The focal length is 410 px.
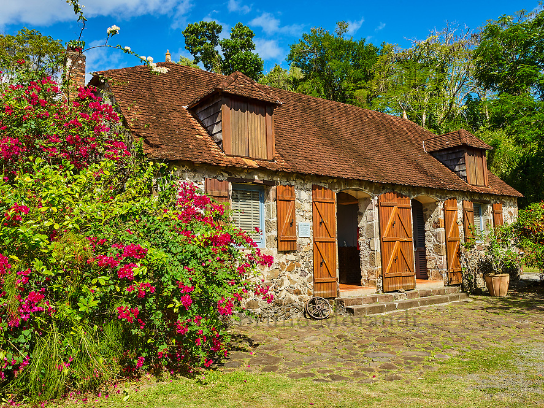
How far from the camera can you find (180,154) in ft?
24.1

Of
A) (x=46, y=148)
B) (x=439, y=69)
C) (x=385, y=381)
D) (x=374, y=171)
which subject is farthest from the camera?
(x=439, y=69)

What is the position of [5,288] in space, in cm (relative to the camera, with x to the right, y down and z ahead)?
(-254, 81, 393)

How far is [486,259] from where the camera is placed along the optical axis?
1330cm

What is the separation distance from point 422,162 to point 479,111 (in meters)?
15.0

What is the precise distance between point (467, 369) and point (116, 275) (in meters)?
4.46

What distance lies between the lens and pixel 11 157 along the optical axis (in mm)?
5566

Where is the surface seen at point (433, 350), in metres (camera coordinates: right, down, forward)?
(2.43, 2.21, 6.19)

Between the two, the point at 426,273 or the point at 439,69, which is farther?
the point at 439,69

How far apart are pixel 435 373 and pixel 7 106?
22.4 feet

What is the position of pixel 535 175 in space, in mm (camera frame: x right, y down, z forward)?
(11416, -1249, 17771)

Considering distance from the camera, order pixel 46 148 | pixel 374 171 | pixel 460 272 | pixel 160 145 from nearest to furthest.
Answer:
pixel 46 148
pixel 160 145
pixel 374 171
pixel 460 272

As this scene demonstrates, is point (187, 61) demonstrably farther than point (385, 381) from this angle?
Yes

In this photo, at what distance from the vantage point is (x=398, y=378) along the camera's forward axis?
4.95 meters

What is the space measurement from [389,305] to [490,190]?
6.50 m

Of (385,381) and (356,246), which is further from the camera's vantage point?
(356,246)

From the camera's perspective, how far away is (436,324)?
8.09 metres

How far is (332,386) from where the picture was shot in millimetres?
4674

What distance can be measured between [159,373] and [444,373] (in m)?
3.50

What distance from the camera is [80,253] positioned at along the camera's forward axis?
171 inches

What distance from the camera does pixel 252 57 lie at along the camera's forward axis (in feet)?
82.1

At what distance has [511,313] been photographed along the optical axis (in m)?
9.07

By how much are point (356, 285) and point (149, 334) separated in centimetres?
740
